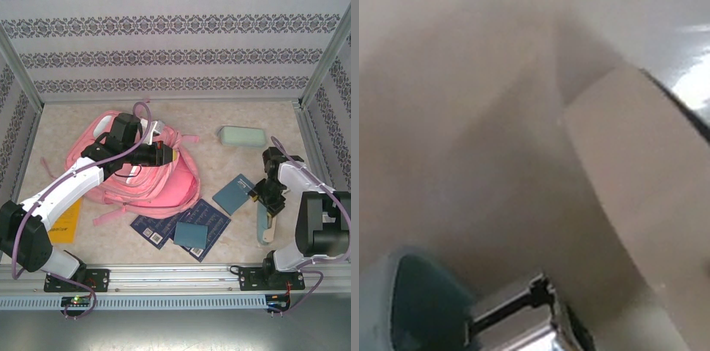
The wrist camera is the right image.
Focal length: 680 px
In the real scene, the surface at (480, 126) and the surface at (366, 176) are separated by 0.02 m, point to point.
The depth at the surface at (516, 215) is 0.10 m.
The straight-line distance between the surface at (576, 64) and the surface at (387, 229) is 0.04 m.
The surface at (366, 176) is at a depth of 0.10 m.
Relative to the camera, the surface at (480, 126) sits at a depth of 0.10 m.
